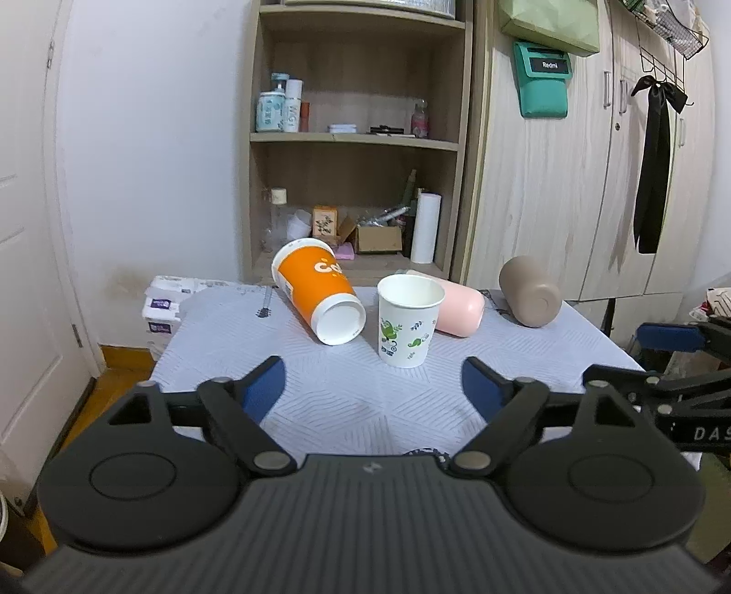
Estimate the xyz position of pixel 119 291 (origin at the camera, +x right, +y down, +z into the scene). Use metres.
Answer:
(-0.985, 0.038, 1.078)

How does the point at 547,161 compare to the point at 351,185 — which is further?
the point at 351,185

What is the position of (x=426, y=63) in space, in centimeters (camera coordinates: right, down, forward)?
(16.5, -65.1, 85.6)

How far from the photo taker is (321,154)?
935 millimetres

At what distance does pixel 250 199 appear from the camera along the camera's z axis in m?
0.708

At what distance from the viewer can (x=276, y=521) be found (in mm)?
42

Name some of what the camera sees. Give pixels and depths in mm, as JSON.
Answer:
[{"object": "taupe cup", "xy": [530, 297], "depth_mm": 420}, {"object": "pale quilted cloth", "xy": [347, 402], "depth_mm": 293}, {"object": "pink cup", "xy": [459, 309], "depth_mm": 390}, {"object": "orange paper cup", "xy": [315, 293], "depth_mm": 368}, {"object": "wardrobe", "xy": [571, 183], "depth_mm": 711}]

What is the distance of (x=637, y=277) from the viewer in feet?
2.880

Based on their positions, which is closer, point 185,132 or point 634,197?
point 634,197

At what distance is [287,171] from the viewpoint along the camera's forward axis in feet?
3.077

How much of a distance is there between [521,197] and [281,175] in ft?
2.153

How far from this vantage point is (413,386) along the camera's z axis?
32.1 cm

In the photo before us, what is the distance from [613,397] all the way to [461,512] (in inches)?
2.38

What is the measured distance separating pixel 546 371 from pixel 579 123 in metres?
0.651

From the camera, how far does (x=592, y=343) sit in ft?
1.329

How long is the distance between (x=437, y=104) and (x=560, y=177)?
0.378 m

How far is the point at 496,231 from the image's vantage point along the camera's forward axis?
74.0 cm

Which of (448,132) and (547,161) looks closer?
(547,161)
